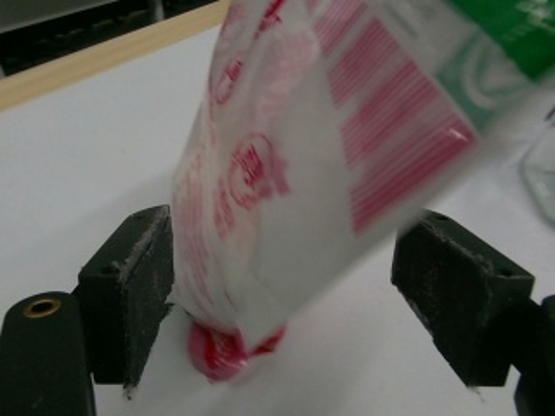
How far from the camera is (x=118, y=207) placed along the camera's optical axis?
241 mm

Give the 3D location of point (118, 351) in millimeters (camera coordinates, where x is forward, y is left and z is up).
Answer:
(69, 30, -27)

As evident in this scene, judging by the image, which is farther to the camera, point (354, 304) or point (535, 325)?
point (354, 304)

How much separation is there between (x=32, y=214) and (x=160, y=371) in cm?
14.1

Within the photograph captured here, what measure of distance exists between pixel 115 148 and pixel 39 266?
4.27 inches

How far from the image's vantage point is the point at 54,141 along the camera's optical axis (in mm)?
280

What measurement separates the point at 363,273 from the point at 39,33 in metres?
2.15

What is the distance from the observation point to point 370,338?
19.1cm

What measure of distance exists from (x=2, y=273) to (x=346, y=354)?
0.19 metres

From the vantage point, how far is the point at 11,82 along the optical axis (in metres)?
0.36

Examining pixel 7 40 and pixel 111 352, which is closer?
pixel 111 352

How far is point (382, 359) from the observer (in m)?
0.18

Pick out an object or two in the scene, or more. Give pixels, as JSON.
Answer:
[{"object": "bag", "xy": [300, 156]}]

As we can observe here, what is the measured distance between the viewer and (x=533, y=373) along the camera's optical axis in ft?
0.23

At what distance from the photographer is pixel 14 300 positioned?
0.19 metres

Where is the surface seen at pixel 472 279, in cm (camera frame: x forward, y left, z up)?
(7.5, -3.8, -1.4)

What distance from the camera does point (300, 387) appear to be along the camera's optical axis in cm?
17.1

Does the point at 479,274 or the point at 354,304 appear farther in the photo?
the point at 354,304
